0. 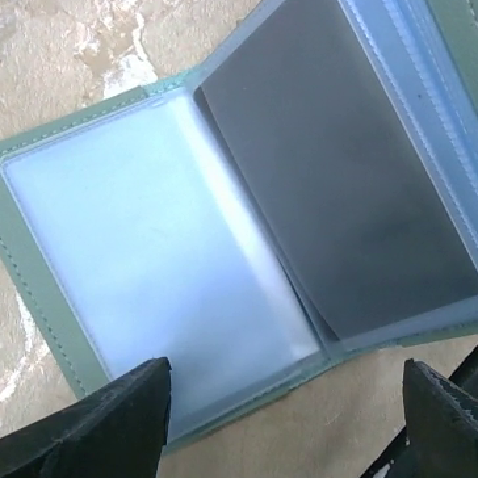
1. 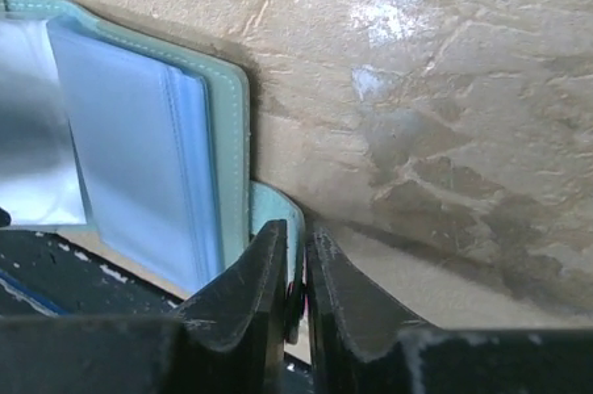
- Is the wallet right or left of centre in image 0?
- right
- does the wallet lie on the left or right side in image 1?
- left
